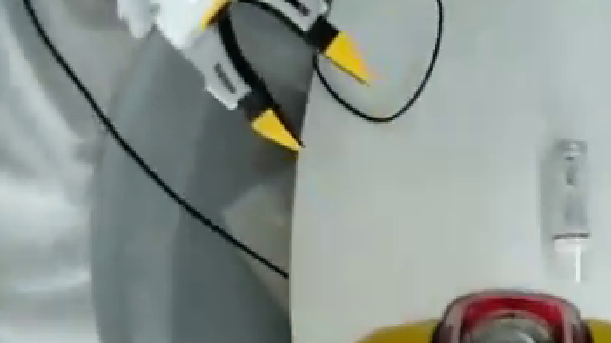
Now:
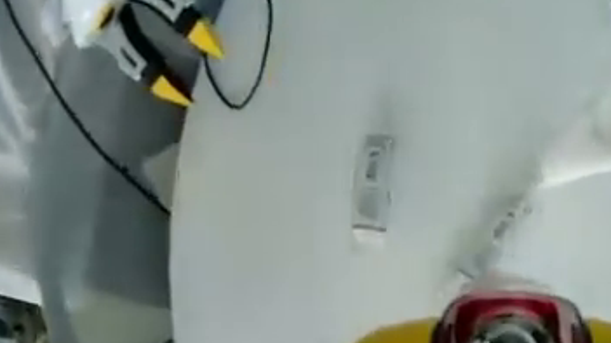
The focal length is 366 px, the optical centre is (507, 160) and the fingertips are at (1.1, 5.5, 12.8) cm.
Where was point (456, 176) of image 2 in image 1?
out of view
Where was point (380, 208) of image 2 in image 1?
[586, 211]
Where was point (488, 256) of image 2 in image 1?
out of view
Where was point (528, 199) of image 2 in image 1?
out of view
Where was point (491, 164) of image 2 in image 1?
out of view
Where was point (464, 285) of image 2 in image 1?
out of view
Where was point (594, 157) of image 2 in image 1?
out of view
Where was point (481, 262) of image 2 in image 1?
out of view
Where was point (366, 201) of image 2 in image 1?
[572, 207]
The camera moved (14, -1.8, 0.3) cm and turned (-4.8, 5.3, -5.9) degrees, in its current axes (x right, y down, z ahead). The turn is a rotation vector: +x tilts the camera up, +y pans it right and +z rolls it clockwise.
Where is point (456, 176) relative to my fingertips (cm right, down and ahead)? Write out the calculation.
Match in image 1: out of view, so can't triangulate
Depth ≈ 34.1 cm
Right of the camera = (x − centre x) × depth / focal length = (456 − 507) × 34.1 / 366 = -4.8 cm
Down from the camera = (y − centre y) × depth / focal length = (176 − 160) × 34.1 / 366 = 1.5 cm
Offset = (right, down, depth) − fingertips = (-4.8, 1.5, 34.1) − (1.1, 5.5, 12.8) = (-5.9, -4.0, 21.3) cm
Would the fingertips close on that exact spot? no
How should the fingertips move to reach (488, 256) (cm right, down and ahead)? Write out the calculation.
Match in image 1: out of view, so can't triangulate
Depth ≈ 30.5 cm
Right of the camera ≈ -1.7 cm
Down from the camera ≈ 8.2 cm
Offset = (right, down, depth) − fingertips = (-1.7, 8.2, 30.5) − (1.1, 5.5, 12.8) = (-2.8, 2.7, 17.7) cm
Would the fingertips close on that exact spot? no
